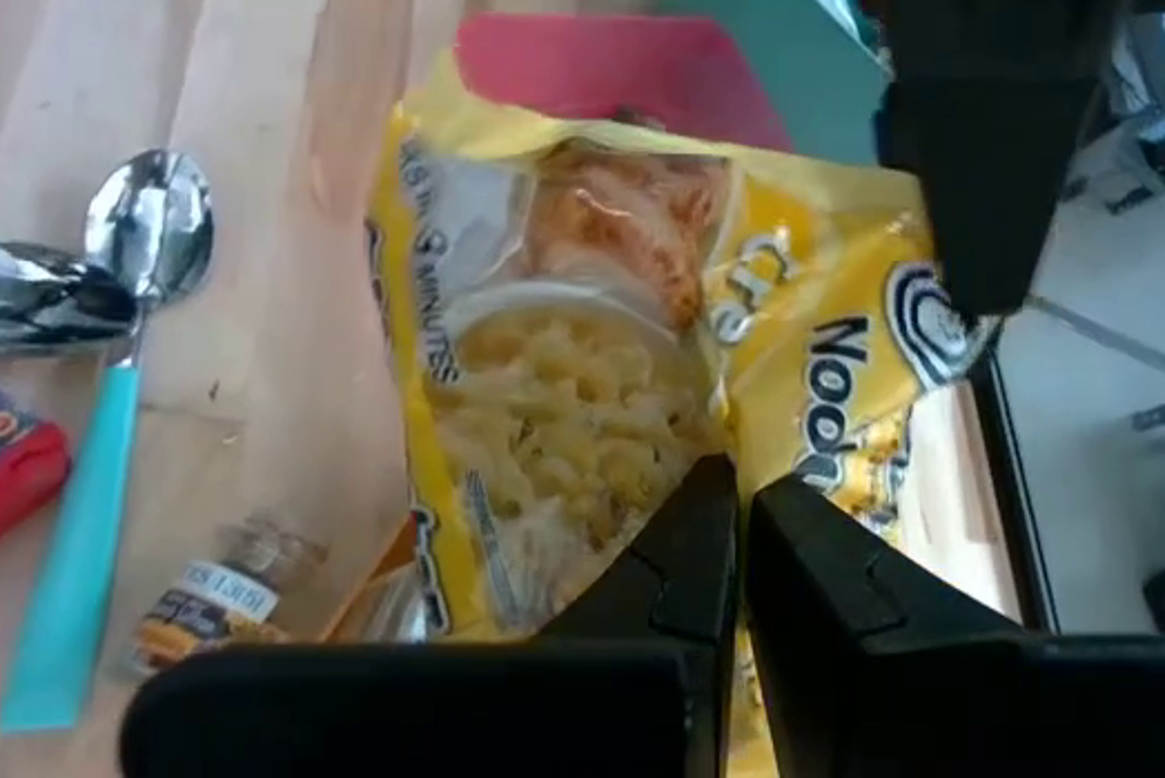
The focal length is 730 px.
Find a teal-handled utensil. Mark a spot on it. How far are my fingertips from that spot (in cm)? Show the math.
Where the fingertips would meet: at (754, 496), depth ≈ 10.9 cm
Teal-handled utensil: at (152, 210), depth ≈ 25.2 cm
Forward = object depth - fingertip depth = 25.2 - 10.9 = 14.3 cm
Right of the fingertips ≈ -19.8 cm
Down from the fingertips ≈ -7.5 cm
Total distance = sqrt(forward^2 + right^2 + down^2) = sqrt(14.3^2 + (-19.8)^2 + (-7.5)^2) = 25.5 cm
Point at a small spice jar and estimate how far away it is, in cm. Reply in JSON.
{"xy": [217, 607], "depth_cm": 21.1}
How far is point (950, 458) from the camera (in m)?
0.529
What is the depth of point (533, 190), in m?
0.114
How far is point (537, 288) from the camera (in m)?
0.112
